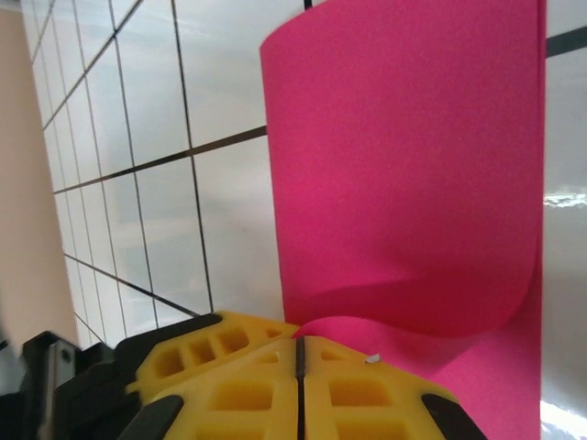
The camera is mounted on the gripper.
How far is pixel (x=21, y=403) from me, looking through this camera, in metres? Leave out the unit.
0.122
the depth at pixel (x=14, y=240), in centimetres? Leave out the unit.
58.5
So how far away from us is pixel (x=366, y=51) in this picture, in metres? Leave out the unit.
0.108
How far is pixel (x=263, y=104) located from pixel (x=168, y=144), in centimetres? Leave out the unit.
10.0
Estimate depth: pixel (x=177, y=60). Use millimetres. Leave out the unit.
199
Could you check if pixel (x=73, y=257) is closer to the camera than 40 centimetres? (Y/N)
N
